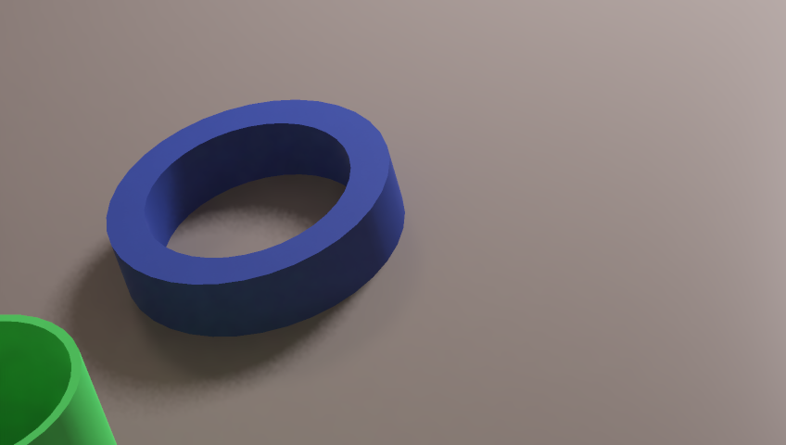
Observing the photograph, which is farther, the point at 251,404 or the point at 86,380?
the point at 251,404

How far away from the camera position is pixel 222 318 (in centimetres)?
96.3

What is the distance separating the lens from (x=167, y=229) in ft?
3.343

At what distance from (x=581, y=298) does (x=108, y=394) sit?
0.166 metres

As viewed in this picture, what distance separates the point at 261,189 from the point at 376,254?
75mm

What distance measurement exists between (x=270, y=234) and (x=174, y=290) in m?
0.059

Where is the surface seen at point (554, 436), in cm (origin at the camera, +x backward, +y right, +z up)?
(-89.0, 5.2, -6.8)

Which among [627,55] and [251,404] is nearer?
[251,404]

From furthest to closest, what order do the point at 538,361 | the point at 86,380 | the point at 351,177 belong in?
the point at 351,177
the point at 538,361
the point at 86,380

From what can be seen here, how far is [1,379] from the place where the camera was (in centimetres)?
84.8

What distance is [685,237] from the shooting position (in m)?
0.952

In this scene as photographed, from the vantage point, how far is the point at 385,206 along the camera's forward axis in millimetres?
975

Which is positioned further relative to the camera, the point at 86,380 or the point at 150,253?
the point at 150,253

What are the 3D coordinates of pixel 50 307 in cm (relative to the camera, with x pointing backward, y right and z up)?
(-100.6, -12.3, -3.1)

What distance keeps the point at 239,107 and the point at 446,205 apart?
0.301 ft

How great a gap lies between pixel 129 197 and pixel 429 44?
0.146 meters

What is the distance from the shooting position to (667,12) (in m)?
1.060

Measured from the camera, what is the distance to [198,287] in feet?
3.138

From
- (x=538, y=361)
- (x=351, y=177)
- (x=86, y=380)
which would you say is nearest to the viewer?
(x=86, y=380)

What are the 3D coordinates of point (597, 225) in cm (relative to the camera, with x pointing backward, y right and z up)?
(-96.9, 7.1, -0.1)

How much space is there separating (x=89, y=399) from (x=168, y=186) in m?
0.217

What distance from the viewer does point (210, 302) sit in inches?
37.78

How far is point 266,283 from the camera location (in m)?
0.953
